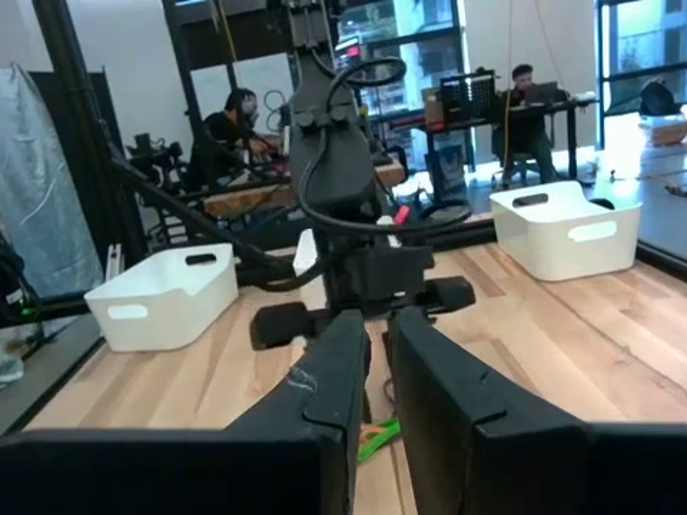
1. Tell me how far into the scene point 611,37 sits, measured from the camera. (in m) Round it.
3.83 m
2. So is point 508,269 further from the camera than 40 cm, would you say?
Yep
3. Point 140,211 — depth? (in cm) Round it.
85 cm
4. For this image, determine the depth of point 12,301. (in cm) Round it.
68 cm
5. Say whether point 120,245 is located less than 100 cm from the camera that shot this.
Yep
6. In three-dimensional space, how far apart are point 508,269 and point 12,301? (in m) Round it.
0.72 m
